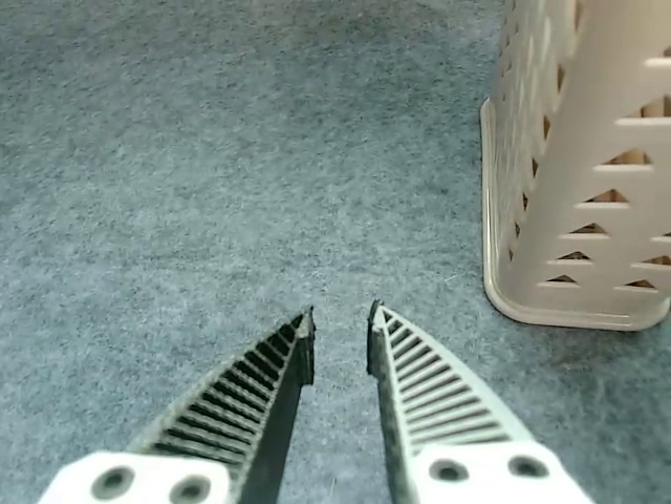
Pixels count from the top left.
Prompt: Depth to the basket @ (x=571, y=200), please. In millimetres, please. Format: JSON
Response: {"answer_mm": 138}

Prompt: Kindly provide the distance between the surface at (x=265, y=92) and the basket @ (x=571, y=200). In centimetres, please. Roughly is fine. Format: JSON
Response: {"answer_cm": 22}

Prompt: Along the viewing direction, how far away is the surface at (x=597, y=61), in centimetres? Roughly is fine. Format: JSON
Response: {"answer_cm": 10}

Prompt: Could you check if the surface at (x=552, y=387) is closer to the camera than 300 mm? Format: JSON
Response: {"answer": true}

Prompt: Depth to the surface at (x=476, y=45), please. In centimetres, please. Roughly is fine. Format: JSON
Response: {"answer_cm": 30}

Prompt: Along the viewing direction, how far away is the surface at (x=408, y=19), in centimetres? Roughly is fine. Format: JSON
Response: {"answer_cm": 33}

